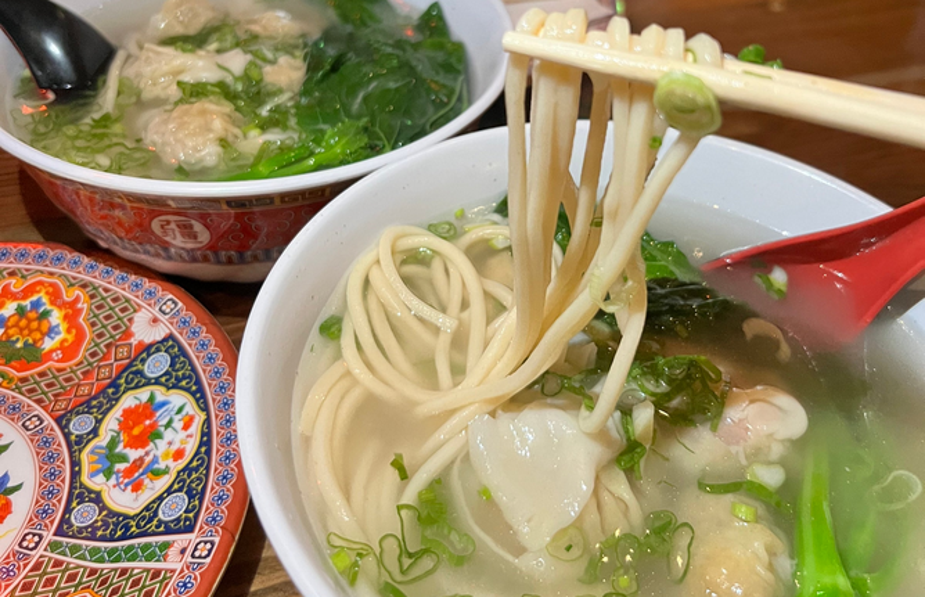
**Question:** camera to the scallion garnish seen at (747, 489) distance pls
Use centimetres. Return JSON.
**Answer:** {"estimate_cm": 21.2}

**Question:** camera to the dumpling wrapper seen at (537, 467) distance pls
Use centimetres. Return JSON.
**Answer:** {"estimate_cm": 20.5}

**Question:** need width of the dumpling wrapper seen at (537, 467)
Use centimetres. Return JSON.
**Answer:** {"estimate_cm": 3.5}

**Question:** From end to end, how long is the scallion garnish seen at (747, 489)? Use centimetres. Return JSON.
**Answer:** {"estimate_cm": 2.5}

